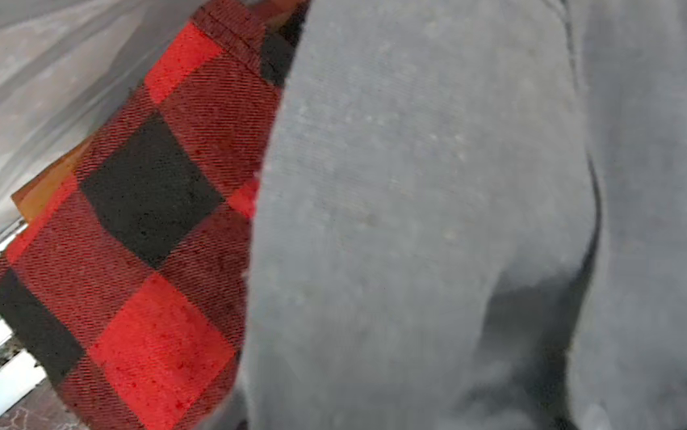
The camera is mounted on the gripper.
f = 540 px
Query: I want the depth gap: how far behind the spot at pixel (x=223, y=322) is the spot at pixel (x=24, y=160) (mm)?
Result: 96 mm
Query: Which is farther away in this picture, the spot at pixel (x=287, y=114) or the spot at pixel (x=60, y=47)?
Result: the spot at pixel (x=60, y=47)
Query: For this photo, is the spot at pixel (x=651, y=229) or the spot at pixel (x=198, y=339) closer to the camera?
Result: the spot at pixel (x=651, y=229)
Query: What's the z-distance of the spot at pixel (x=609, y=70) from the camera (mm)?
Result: 114 mm
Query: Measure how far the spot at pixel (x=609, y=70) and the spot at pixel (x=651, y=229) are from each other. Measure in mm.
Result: 34 mm
